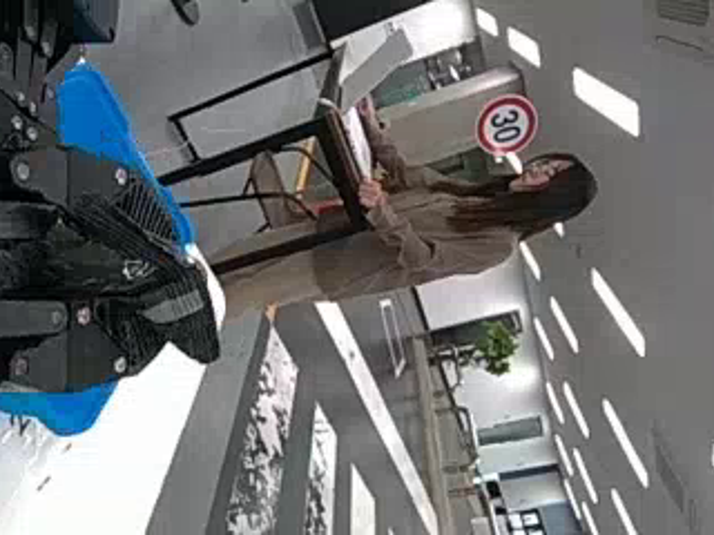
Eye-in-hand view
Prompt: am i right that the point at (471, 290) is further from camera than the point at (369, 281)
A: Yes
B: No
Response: A: Yes

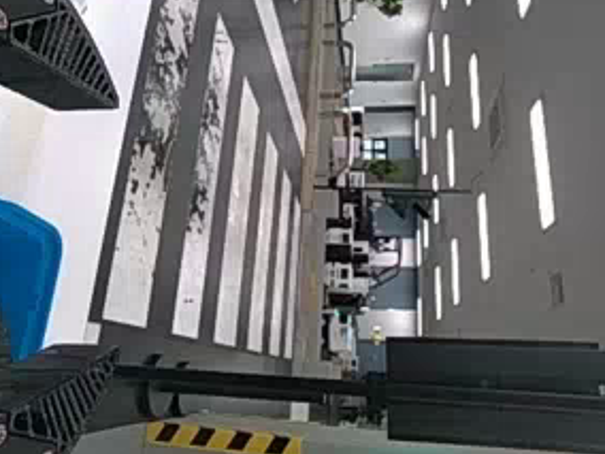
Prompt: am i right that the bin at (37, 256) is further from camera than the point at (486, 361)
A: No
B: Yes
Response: A: No

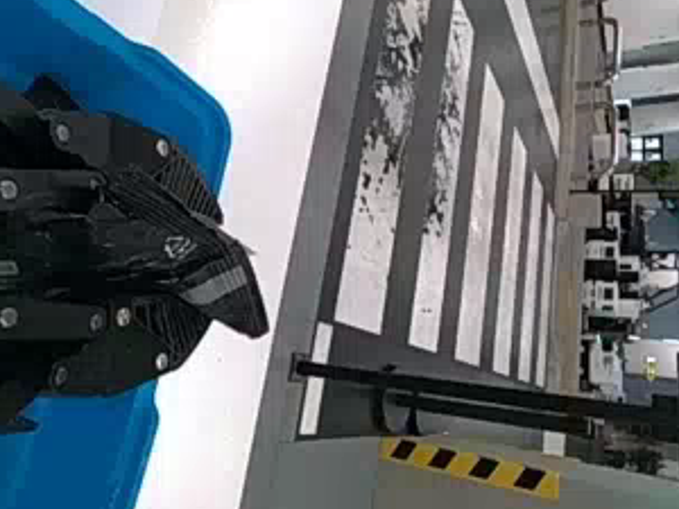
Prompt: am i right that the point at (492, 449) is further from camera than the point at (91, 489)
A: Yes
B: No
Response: A: Yes

